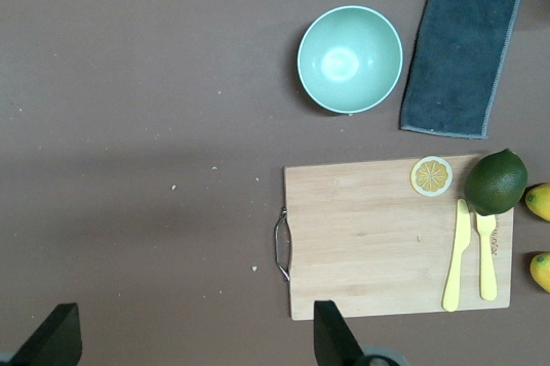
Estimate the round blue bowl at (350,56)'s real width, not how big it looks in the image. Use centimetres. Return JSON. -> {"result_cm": 13.4}
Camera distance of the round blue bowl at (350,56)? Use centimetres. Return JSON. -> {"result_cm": 54.0}
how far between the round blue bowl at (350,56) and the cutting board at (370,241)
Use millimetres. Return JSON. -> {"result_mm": 266}
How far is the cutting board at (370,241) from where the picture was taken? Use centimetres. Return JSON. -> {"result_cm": 57.9}
